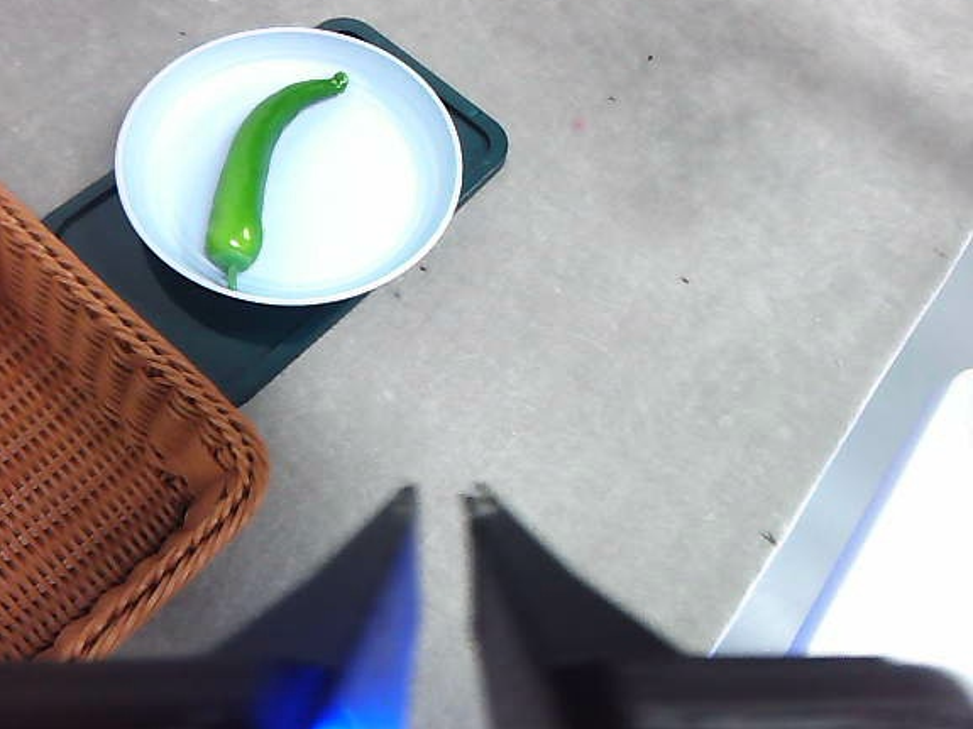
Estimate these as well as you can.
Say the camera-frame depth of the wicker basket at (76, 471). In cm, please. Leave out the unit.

38.7

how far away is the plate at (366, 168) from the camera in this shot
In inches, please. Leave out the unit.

19.4

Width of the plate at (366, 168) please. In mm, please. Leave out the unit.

198

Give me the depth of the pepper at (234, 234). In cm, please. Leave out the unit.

42.2

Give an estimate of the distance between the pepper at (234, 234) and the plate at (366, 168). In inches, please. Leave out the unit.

4.3

